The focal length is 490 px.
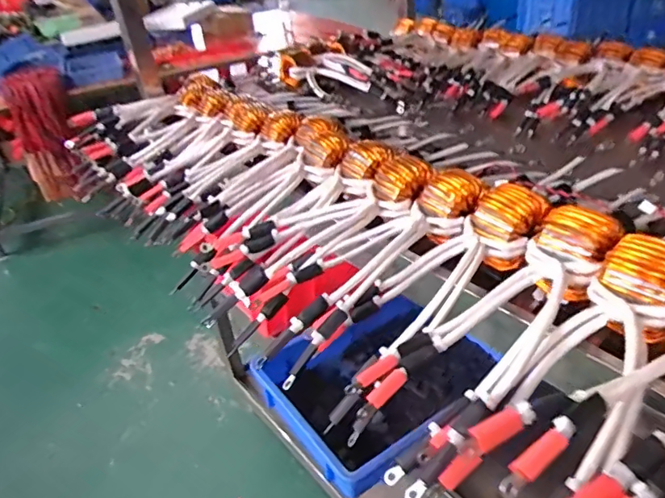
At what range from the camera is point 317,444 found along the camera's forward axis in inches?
31.02

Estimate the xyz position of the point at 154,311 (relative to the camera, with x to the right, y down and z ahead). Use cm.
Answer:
(-77.9, 27.4, 213.9)

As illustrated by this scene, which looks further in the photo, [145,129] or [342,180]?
[145,129]

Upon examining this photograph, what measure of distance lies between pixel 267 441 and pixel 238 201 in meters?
0.952

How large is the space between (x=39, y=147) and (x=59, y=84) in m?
0.284

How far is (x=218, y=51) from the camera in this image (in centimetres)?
264.4

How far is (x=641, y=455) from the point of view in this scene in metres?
0.301

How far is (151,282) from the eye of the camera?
2265 mm

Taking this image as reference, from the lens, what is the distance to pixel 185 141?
0.841m

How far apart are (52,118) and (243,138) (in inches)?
65.42

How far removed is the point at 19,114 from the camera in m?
1.717

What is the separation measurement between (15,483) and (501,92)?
5.338 feet

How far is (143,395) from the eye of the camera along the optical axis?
1.601 meters

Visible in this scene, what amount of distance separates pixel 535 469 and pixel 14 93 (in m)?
1.830

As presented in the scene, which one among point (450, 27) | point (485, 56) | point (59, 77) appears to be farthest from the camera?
point (59, 77)

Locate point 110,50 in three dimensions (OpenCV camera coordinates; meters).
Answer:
(-1.035, -0.929, 2.283)

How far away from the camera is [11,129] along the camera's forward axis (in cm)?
240.6

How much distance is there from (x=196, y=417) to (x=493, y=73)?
48.75 inches

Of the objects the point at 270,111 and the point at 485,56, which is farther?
the point at 485,56

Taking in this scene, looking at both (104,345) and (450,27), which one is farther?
(104,345)

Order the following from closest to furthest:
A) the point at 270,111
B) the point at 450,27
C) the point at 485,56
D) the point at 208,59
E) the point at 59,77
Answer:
the point at 270,111, the point at 485,56, the point at 450,27, the point at 59,77, the point at 208,59

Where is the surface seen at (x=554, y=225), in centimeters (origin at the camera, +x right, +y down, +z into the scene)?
(21.5, -2.3, 47.4)

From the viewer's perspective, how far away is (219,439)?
142.8 centimetres
